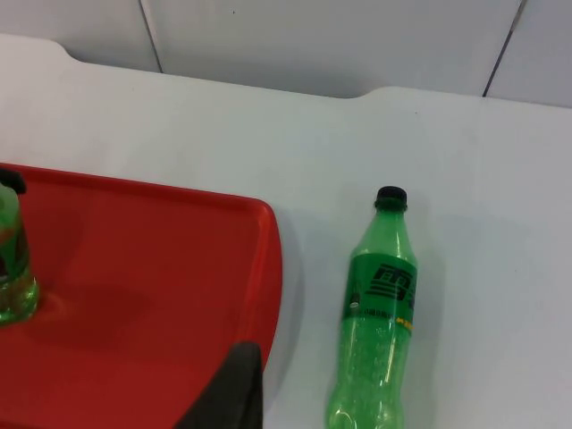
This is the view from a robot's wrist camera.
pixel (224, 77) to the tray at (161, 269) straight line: 0.281 m.
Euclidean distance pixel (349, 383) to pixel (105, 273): 0.260 m.
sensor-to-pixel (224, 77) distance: 0.689 m.
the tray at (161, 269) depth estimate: 0.536 m.
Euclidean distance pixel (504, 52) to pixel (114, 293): 0.465 m.
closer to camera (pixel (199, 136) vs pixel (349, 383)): Pixel (349, 383).
